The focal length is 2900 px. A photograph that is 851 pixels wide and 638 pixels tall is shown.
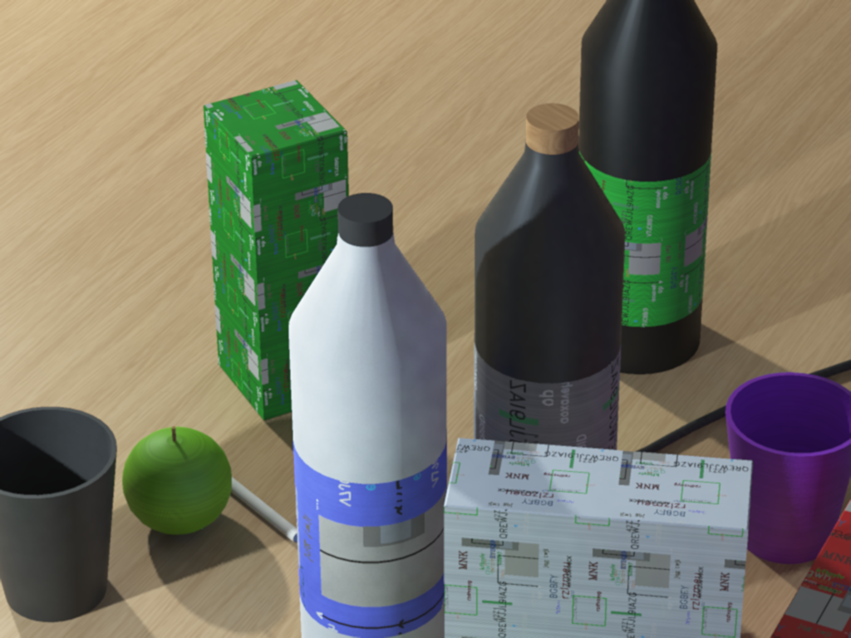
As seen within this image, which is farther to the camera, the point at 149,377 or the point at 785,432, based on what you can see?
the point at 149,377

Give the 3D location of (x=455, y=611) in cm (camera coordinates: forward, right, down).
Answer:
(154.9, 1.6, 15.6)

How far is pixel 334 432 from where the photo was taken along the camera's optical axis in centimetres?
160.7

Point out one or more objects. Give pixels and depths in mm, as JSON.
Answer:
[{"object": "box", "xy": [269, 227], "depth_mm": 1843}, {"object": "bottle", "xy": [370, 438], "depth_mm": 1605}]

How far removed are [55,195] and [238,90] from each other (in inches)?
7.84

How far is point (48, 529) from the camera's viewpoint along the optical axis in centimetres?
170.9

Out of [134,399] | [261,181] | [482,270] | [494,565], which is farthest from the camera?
[134,399]

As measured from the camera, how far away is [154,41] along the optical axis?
234.3 centimetres

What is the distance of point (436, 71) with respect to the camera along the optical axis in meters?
2.301

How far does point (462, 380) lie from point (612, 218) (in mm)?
315

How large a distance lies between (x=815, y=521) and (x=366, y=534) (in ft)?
1.002

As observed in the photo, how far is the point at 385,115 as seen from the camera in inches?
88.48

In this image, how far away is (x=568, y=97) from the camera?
226.7 cm

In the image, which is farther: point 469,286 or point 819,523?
point 469,286

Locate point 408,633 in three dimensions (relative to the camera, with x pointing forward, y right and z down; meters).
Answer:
(1.694, -0.010, 0.184)

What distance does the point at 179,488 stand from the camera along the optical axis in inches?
70.51

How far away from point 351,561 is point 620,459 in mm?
199

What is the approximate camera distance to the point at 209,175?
1888 millimetres
